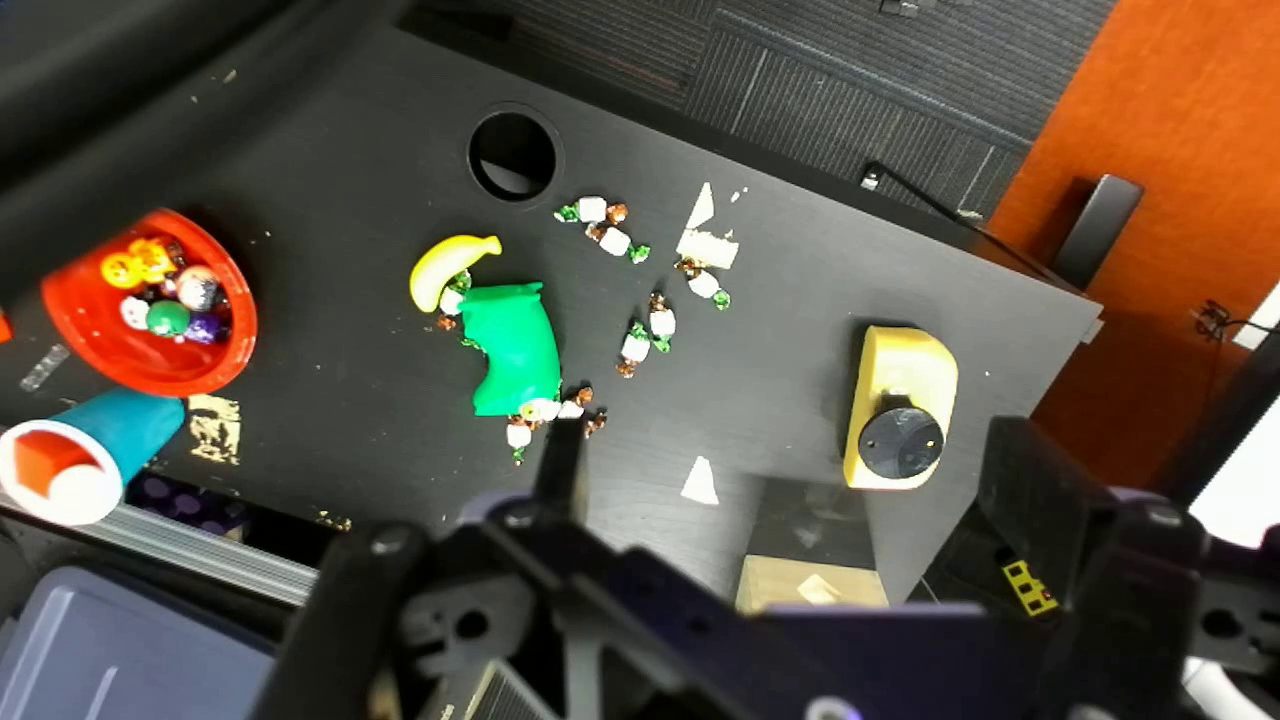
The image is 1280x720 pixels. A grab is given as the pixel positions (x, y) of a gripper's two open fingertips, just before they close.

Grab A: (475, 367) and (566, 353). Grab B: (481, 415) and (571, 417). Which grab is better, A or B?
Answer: A

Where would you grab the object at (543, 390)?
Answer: [[472, 348], [572, 352]]

